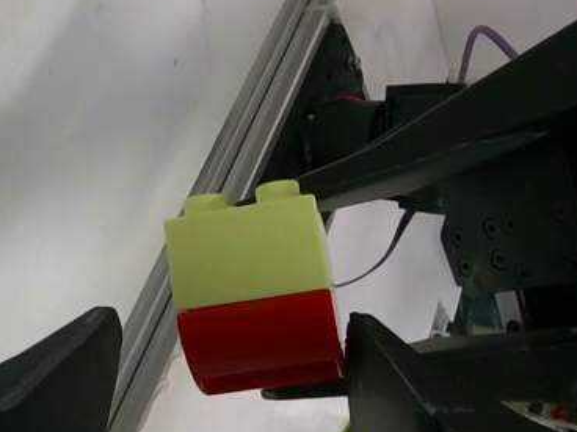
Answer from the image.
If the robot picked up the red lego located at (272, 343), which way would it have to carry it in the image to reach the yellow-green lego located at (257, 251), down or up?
up

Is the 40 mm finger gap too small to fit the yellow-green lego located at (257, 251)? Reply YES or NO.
NO

